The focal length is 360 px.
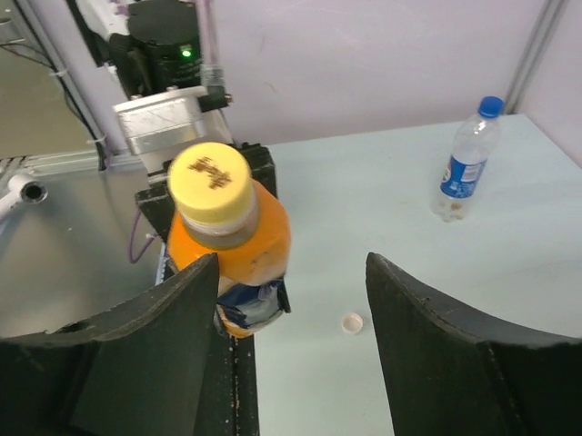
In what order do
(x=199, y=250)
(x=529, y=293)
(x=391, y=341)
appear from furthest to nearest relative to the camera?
(x=529, y=293) > (x=199, y=250) > (x=391, y=341)

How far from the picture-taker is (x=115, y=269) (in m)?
0.640

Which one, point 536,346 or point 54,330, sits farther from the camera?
point 54,330

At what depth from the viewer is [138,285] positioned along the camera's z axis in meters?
0.614

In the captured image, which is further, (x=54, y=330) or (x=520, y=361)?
(x=54, y=330)

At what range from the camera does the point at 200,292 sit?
0.119 meters

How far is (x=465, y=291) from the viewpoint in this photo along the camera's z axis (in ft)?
1.863

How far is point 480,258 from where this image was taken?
60.7 cm

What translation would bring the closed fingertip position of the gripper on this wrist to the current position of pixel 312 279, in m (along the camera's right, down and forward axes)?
(0.031, 0.083, 0.453)

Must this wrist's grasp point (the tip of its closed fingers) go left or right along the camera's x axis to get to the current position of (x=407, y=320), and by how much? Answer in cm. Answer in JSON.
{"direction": "right", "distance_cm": 3.1}

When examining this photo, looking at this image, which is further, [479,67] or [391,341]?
[479,67]

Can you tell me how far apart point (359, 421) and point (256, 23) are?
0.722 metres

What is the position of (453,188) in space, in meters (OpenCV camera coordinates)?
(0.269, -0.054, 0.603)

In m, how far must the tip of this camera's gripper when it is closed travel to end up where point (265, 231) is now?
0.020

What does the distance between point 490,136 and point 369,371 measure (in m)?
0.390

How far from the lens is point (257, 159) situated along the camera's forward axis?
23.7cm

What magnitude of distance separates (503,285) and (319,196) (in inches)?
14.31

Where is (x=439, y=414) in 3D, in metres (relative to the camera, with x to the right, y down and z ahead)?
(0.031, 0.042, 0.076)

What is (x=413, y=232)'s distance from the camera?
65.5 cm

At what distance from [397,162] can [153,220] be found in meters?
0.652

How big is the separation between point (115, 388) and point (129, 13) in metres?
0.269

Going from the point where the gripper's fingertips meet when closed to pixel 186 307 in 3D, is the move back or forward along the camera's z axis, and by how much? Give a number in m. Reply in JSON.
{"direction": "back", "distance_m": 0.045}

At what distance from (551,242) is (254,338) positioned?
0.539 meters

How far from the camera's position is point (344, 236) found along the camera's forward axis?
0.659 m

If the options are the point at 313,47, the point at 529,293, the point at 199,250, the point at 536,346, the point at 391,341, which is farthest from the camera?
the point at 313,47

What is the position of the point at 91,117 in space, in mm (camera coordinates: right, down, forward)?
(-453, -228, 783)

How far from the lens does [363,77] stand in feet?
2.703
